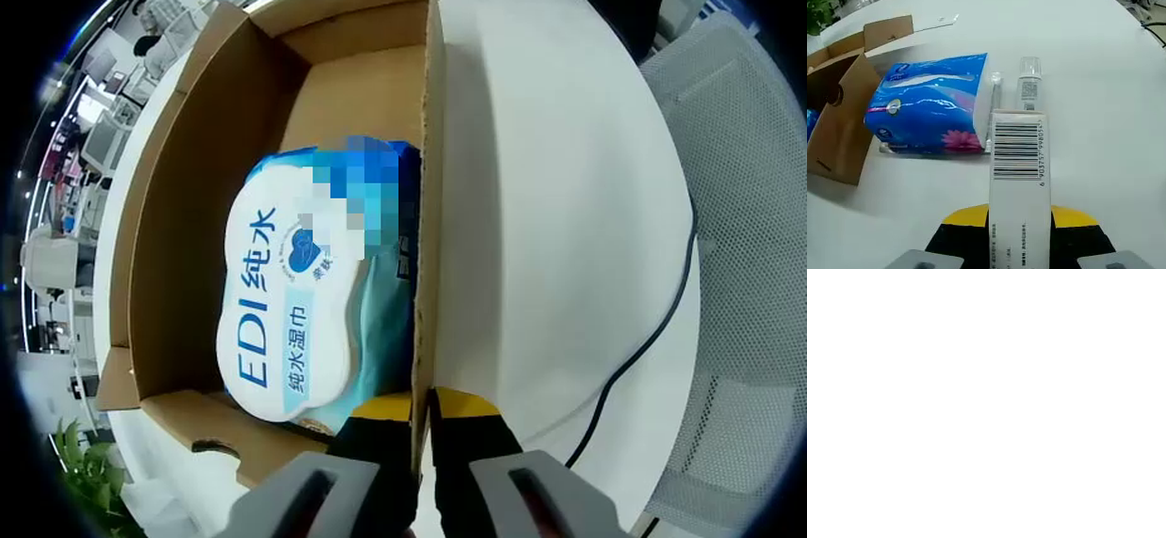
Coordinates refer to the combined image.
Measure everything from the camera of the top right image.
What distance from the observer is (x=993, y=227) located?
0.085 meters

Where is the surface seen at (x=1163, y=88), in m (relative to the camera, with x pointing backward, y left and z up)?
(-0.205, -0.264, 0.065)

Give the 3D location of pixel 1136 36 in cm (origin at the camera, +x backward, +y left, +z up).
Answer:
(-28.0, -29.9, 19.4)

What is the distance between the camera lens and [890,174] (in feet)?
0.696

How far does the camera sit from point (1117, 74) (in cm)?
23.3

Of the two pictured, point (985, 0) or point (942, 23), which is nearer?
point (942, 23)

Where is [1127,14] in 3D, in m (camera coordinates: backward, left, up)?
(-0.338, -0.348, 0.301)

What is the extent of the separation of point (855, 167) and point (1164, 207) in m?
0.350

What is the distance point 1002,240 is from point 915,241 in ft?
0.421

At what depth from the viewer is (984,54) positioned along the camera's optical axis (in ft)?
0.674

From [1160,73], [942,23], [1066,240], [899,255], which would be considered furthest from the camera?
[942,23]

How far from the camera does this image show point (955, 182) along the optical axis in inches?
7.65

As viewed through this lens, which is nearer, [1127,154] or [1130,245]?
[1130,245]

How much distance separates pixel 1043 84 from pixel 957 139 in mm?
137

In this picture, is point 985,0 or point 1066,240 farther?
point 985,0

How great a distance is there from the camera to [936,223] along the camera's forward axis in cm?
17.5

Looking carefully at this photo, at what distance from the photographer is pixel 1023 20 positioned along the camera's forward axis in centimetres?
35.4

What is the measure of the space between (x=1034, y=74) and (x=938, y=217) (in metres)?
0.183

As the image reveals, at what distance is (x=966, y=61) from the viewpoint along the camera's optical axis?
0.203 metres

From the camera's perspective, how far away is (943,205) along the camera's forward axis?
0.183 meters

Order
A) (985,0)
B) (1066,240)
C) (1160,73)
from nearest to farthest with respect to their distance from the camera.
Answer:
1. (1066,240)
2. (1160,73)
3. (985,0)

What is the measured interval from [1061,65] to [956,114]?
18.0 centimetres

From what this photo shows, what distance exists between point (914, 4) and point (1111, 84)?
0.680 metres
